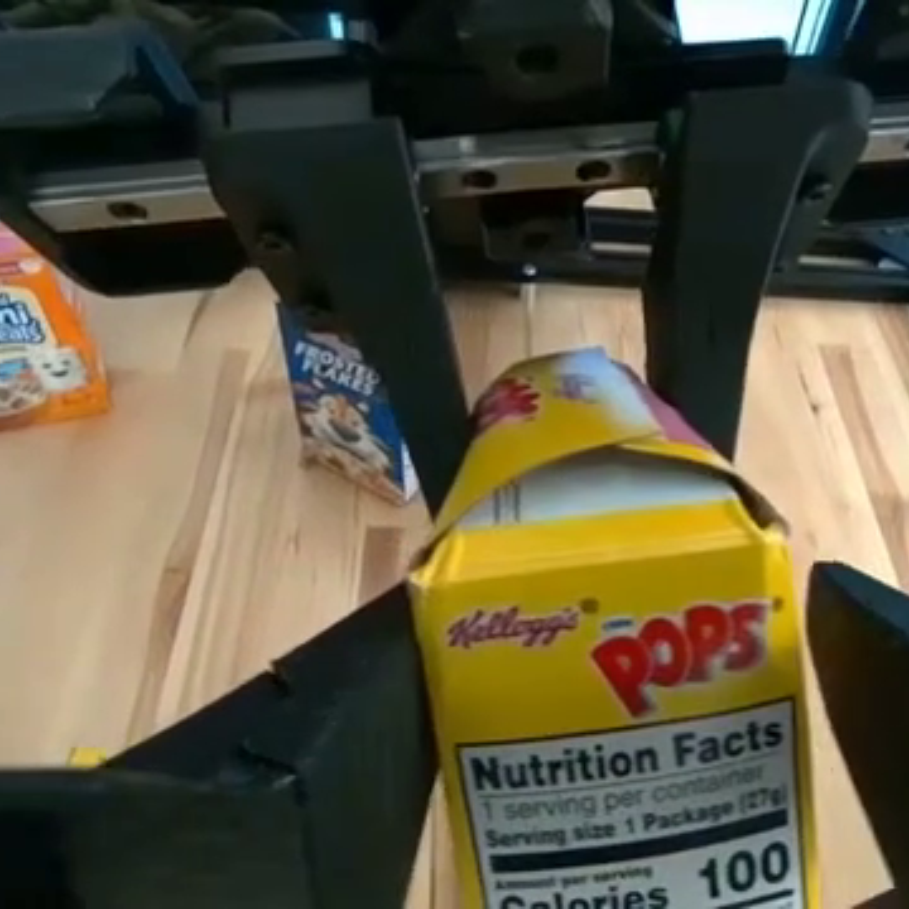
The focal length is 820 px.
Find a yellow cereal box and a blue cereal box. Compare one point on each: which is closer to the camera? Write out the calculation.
Yellow cereal box: at (609, 622), depth ≈ 8.3 cm
Blue cereal box: at (339, 400), depth ≈ 43.3 cm
Compare the depths: 8.3 < 43.3
Closer: yellow cereal box
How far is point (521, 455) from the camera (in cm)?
9.4
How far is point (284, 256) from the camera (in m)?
0.131
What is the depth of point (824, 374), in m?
0.592
